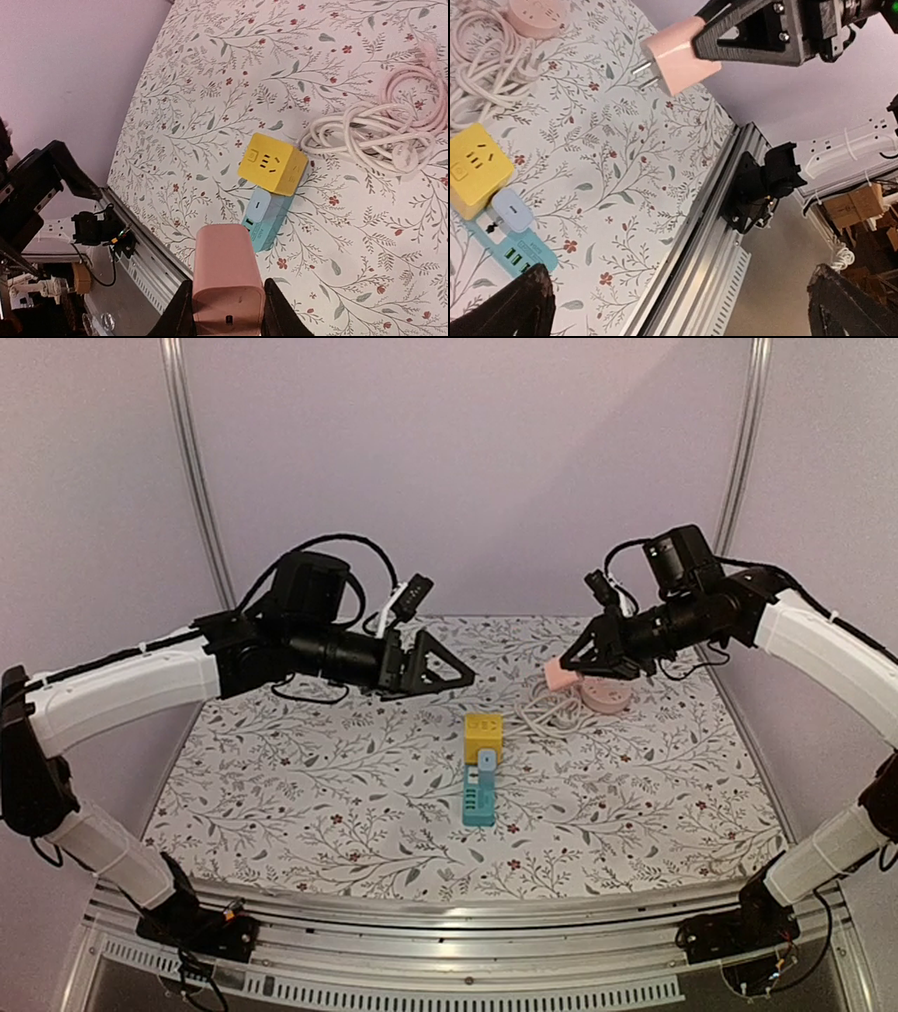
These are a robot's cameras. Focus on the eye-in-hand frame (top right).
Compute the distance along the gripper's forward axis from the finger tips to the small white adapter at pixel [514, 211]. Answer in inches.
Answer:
About 5.0 in
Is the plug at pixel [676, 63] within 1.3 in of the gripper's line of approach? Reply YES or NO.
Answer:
NO
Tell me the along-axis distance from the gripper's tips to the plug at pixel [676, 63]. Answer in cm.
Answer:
About 12.8 cm
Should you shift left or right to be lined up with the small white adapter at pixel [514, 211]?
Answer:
Left
